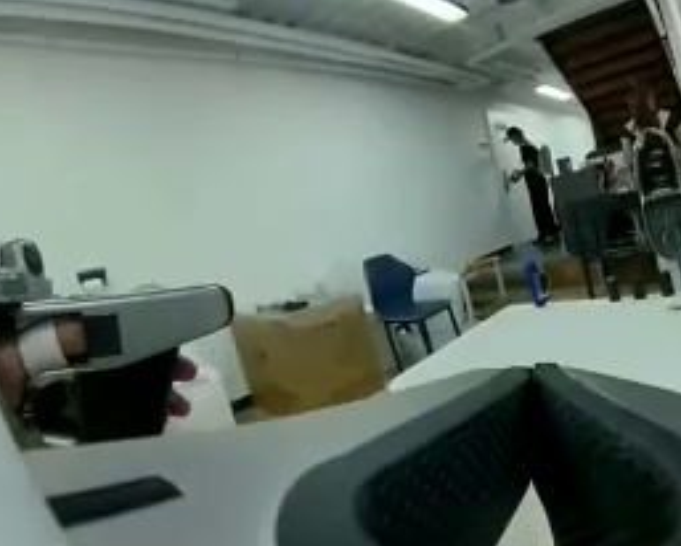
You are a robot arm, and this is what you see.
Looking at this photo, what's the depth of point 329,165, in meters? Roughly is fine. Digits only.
3.47
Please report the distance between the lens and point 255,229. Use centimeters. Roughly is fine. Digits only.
314
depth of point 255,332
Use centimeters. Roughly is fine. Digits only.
262
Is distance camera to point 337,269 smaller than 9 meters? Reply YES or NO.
YES.
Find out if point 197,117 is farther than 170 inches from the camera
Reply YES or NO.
NO.
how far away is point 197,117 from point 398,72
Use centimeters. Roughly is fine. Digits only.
195
